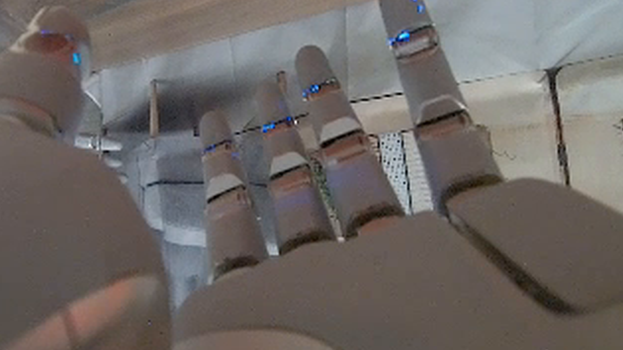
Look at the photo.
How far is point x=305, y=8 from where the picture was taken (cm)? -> 65.5 cm
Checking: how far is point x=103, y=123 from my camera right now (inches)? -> 37.5 in
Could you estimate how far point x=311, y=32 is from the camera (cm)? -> 71.0 cm
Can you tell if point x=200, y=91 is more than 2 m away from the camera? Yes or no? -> no
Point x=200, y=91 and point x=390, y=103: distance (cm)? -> 38.1 cm
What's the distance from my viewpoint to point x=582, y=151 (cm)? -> 56.4 cm
